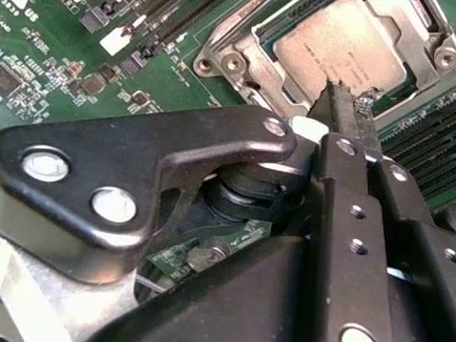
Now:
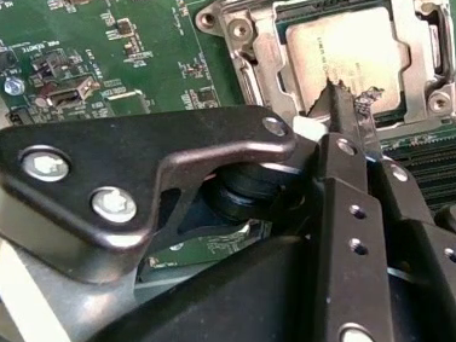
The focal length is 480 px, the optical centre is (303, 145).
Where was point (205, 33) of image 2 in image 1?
[206, 77]
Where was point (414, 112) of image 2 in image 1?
[424, 78]
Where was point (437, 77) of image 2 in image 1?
[434, 36]
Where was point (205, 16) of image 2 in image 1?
[201, 62]
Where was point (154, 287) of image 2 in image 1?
hidden
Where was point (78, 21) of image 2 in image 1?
[102, 107]
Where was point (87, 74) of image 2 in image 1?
hidden
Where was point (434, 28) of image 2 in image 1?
out of view
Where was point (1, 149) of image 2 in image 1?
on the gripper
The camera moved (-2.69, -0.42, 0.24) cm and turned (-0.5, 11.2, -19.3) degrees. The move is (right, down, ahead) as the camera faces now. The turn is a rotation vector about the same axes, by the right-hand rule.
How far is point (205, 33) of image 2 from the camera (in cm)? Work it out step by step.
Match in image 1: (206, 77)
Lens distortion: small
Without the rotation = (206, 77) rotated by (0.5, -11.2, 19.3) degrees = (136, 23)
Shift in x = 136 - 205 = -69 px
Pixels from centre = 136 - 303 = -167 px
Depth = (focal length * move right - pixels from centre * move ahead) / shift = (480 * (-2.69) - (-167) * 0.24) / (-69) = (-1291.2 - (-40.08)) / (-69) = -1251.12 / (-69) = 18.1 cm
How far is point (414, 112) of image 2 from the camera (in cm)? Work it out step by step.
Match in image 1: (424, 78)
Lens distortion: small
Without the rotation = (424, 78) rotated by (0.5, -11.2, 19.3) degrees = (345, 103)
Shift in x = 345 - 414 = -69 px
Pixels from centre = 345 - 303 = 42 px
Depth = (focal length * move right - pixels from centre * move ahead) / shift = (480 * (-2.69) - 42 * 0.24) / (-69) = (-1291.2 - 10.08) / (-69) = -1301.28 / (-69) = 18.9 cm
